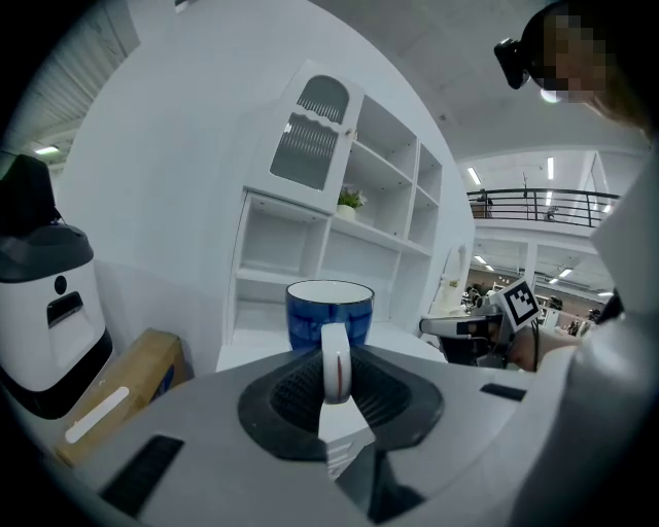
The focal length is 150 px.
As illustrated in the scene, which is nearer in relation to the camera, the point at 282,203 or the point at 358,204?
the point at 282,203

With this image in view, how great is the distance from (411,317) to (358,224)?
0.72m

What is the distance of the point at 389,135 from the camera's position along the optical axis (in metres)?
0.71

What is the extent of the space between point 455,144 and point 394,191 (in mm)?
4101

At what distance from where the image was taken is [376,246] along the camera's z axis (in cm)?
96.0

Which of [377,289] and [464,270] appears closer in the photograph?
[377,289]

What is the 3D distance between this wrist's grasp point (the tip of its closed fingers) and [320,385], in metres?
0.04

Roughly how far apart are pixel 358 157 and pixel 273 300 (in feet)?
2.53

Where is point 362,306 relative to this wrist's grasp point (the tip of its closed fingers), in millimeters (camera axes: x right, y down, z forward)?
(16, -23, 2)

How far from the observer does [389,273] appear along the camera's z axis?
3.451 feet

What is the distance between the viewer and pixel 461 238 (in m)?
1.58

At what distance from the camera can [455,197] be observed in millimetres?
1386

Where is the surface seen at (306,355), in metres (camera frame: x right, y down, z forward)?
(-0.015, 0.056, 0.087)

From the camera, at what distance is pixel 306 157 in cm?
44.6

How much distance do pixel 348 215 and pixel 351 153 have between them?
27.7cm

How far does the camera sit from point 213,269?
574mm

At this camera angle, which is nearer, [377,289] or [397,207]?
[397,207]

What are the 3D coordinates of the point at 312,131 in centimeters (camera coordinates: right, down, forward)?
(-6.3, -45.9, 43.5)

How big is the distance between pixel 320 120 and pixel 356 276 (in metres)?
0.79

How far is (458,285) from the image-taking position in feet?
4.57

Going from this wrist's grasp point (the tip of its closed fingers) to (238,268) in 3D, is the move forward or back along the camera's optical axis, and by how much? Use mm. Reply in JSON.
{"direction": "forward", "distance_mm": 339}

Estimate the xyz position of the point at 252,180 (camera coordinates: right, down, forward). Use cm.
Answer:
(-22.5, -24.2, 38.8)

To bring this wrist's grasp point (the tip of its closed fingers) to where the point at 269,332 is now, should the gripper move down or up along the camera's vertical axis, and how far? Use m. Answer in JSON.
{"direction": "down", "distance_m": 0.224}

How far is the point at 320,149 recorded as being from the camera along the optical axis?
1.510ft

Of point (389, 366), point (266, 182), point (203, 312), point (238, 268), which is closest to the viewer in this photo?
point (389, 366)

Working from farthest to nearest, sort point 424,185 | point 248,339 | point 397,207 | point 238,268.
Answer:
point 424,185 → point 397,207 → point 248,339 → point 238,268

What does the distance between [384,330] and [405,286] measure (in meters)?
0.33
